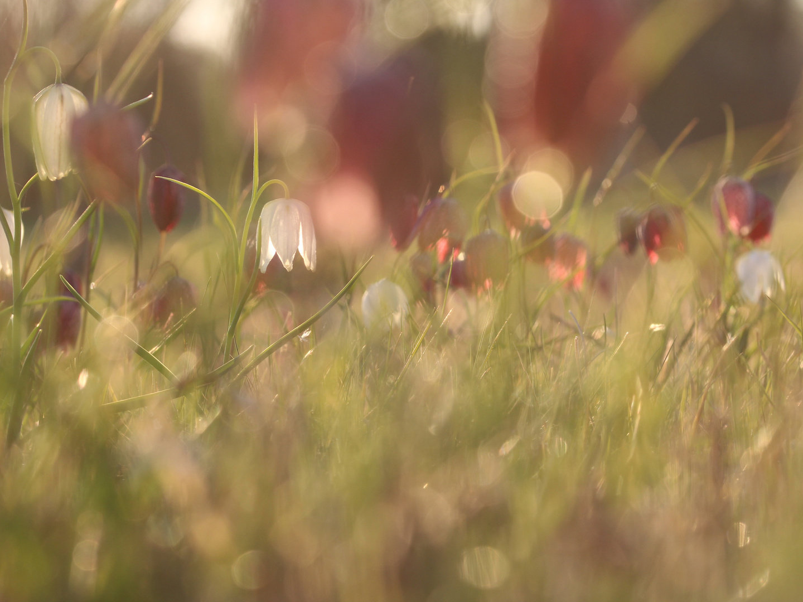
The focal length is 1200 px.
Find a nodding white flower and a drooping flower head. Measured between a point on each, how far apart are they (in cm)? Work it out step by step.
Nodding white flower: pixel (55, 129), depth: about 47.4 cm
Drooping flower head: pixel (107, 151), depth: about 45.8 cm
Difference across the image: about 2.8 cm
Depth difference = 47.4 - 45.8 = 1.6 cm
Straight-line distance = sqrt(difference across the image^2 + depth difference^2) = sqrt(2.8^2 + 1.6^2) = 3.2 cm
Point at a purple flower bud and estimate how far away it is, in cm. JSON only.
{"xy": [166, 197], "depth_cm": 53.5}
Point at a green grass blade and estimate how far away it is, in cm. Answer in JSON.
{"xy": [134, 343], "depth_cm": 43.2}
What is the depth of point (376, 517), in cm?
36.3
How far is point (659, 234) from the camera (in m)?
0.59
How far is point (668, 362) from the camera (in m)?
0.53
